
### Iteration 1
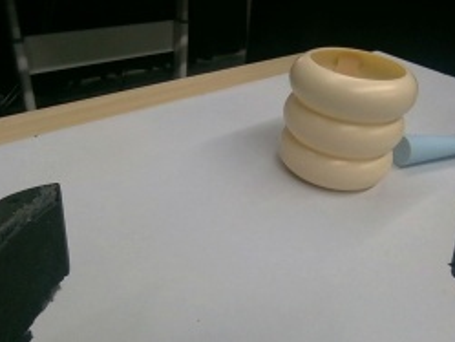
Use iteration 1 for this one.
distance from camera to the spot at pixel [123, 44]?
174.9 centimeters
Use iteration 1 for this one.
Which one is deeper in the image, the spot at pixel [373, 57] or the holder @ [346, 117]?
The spot at pixel [373, 57]

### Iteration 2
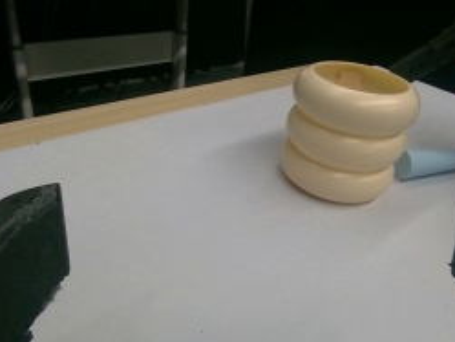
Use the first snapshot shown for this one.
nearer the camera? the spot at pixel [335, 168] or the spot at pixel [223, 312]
The spot at pixel [223, 312]
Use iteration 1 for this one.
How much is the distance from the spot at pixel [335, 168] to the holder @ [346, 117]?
4.6 centimeters
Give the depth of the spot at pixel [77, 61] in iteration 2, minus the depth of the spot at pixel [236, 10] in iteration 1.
-79.1 centimeters
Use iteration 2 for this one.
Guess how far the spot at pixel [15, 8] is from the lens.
137.0 centimeters
